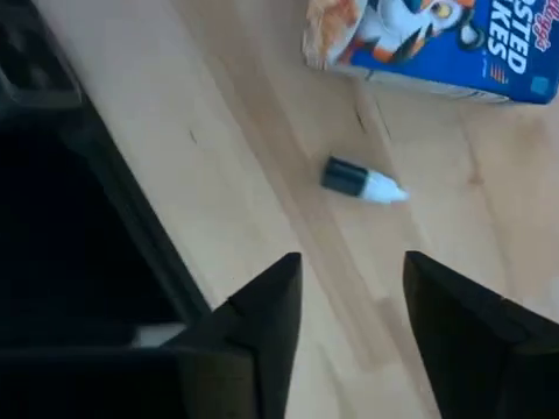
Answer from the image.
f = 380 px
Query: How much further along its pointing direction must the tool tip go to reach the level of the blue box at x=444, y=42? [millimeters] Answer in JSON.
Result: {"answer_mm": 87}
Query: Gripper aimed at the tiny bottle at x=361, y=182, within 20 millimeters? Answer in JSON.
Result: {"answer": true}
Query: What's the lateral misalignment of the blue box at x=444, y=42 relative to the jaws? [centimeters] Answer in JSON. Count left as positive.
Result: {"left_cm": -4.2}
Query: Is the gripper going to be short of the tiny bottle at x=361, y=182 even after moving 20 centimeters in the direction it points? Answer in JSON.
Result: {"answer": false}
